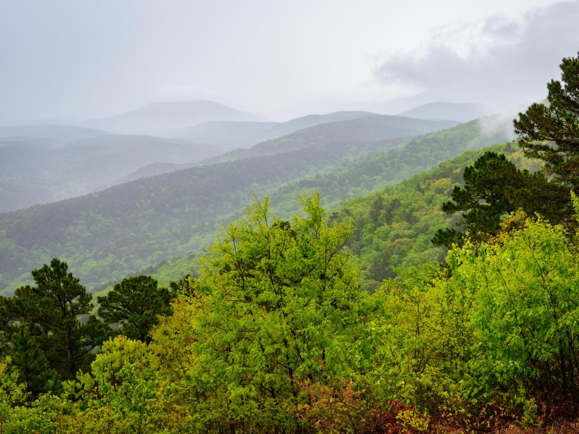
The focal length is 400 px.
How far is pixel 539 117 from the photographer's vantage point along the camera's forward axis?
755 inches

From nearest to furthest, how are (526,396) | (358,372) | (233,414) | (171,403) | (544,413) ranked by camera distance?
1. (544,413)
2. (526,396)
3. (358,372)
4. (233,414)
5. (171,403)

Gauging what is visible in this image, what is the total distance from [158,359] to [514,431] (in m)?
17.9

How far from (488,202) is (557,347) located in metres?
18.6

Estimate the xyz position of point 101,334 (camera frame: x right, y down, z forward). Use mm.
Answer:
(-13304, 8343, 28203)

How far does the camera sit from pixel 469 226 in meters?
24.1

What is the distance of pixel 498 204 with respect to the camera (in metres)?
23.1

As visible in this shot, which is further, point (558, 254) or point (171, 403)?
point (171, 403)

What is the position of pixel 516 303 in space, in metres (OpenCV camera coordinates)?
(4.21, 1.60, 7.40)

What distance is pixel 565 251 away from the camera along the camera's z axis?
7.98m

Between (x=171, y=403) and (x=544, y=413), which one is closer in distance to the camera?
(x=544, y=413)

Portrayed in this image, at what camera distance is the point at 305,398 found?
12242 mm

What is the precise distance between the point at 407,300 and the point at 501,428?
6393 millimetres

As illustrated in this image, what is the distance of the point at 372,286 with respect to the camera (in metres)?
66.9

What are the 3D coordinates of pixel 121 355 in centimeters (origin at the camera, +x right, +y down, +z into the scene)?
(-874, 719, 2072)

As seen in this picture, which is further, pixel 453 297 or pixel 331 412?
pixel 453 297

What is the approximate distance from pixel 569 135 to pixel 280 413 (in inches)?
710

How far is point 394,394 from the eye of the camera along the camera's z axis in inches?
319

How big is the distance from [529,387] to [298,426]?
7271mm

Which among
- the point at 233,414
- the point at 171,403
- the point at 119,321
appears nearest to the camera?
the point at 233,414

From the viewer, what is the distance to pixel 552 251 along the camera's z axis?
314 inches

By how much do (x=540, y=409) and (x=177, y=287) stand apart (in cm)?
2928

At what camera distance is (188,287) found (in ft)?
95.1
